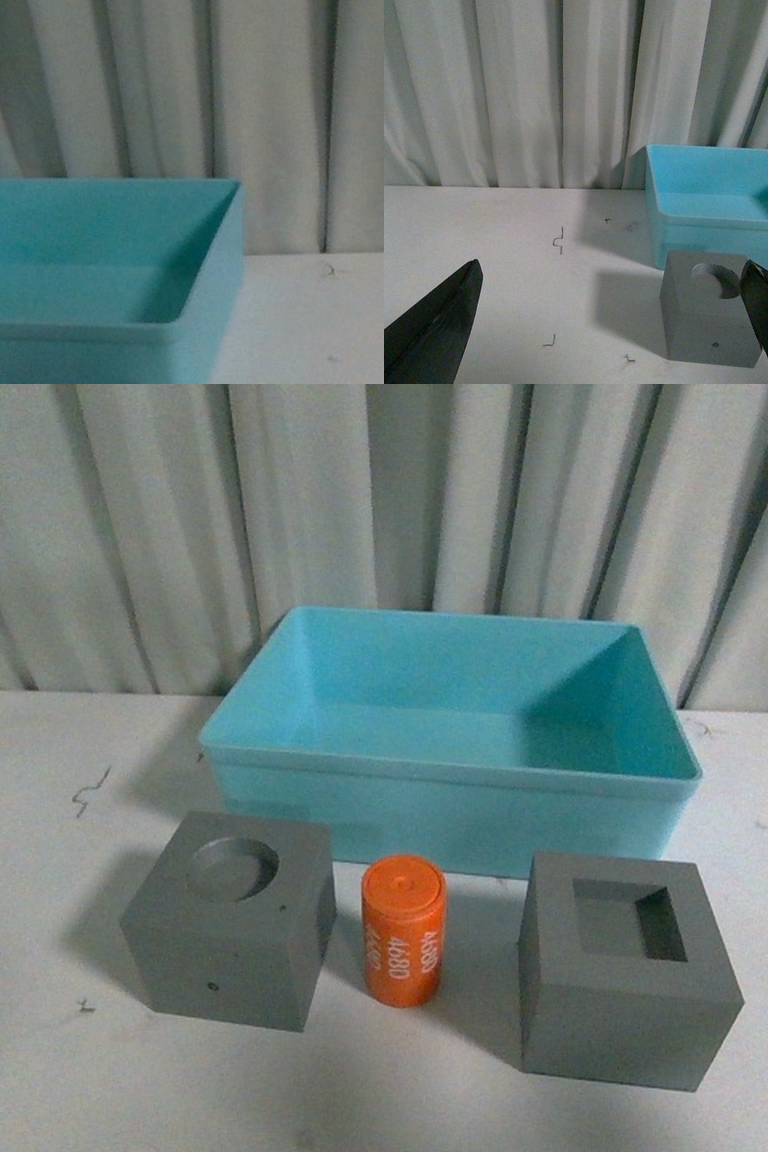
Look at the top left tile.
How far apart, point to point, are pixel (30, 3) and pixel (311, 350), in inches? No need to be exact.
15
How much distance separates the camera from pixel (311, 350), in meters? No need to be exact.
0.50
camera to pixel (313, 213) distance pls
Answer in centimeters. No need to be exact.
63
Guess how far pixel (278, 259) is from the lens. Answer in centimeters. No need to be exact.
64
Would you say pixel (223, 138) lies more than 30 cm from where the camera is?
yes
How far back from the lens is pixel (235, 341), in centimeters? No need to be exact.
52
